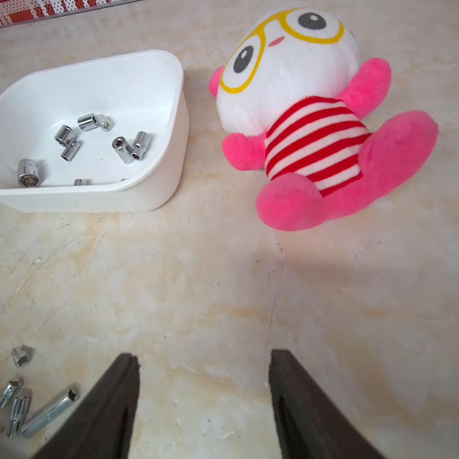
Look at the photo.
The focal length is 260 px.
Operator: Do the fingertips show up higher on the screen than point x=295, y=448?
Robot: Yes
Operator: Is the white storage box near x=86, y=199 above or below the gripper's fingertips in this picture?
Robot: Above
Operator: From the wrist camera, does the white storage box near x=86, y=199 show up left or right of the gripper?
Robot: Left
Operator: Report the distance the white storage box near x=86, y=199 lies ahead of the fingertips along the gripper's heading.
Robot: 165 mm
